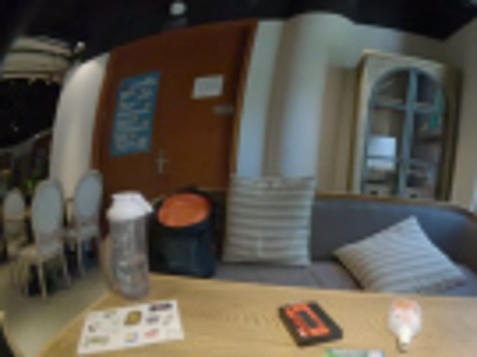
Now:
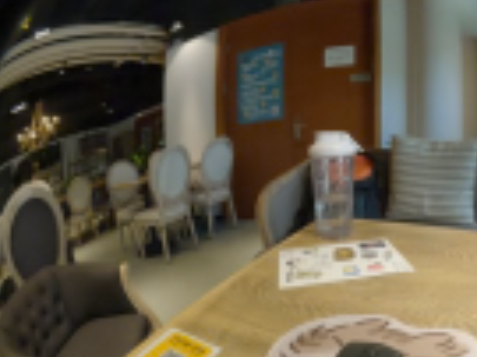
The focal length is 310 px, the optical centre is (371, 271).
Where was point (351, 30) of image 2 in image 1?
[224, 59]
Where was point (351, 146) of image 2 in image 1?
[142, 209]
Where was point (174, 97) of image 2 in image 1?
[62, 123]
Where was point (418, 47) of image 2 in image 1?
[283, 78]
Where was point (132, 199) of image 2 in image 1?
[19, 233]
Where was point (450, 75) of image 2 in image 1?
[310, 108]
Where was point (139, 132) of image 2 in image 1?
[35, 155]
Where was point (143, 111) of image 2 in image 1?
[40, 132]
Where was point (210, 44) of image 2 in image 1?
[100, 68]
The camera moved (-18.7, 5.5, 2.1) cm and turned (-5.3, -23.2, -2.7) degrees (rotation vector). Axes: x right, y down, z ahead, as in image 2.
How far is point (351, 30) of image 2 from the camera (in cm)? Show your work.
Match in image 1: (224, 59)
Lens distortion: too large to triangulate
Depth ≈ 227.8 cm
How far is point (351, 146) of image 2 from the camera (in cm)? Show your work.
Match in image 1: (142, 209)
Lens distortion: too large to triangulate
Depth ≈ 57.5 cm
